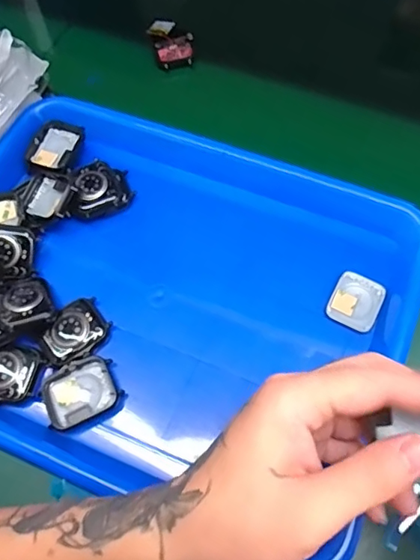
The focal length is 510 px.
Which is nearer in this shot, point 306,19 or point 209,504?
point 209,504

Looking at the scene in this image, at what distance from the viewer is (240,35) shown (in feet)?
3.261

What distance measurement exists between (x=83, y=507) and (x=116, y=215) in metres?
0.216

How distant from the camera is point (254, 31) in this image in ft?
3.291

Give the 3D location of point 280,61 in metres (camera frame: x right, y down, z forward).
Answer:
(0.146, -0.454, 1.043)

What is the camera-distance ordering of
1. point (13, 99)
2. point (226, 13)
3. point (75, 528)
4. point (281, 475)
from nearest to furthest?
point (281, 475) < point (75, 528) < point (13, 99) < point (226, 13)

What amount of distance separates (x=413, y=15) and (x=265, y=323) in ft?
2.952

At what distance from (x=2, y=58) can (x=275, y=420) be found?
0.331 metres

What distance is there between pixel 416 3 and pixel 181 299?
0.915 m

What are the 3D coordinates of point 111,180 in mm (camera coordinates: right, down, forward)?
(-74, -75, 386)

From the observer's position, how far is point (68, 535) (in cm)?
23.2

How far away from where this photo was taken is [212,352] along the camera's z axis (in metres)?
0.348

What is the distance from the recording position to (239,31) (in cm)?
98.6

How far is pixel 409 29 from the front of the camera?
3.253ft

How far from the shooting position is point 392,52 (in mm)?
1029

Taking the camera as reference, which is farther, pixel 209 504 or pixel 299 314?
pixel 299 314

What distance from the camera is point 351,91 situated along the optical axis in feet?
3.570

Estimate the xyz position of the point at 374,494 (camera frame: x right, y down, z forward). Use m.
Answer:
(0.065, 0.085, 0.203)

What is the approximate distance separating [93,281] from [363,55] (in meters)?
0.901

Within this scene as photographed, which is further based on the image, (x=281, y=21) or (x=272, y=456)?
(x=281, y=21)

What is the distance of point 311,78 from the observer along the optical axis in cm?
106.8

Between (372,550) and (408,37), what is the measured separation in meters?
1.005

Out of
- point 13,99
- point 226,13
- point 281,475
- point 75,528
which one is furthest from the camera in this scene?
point 226,13
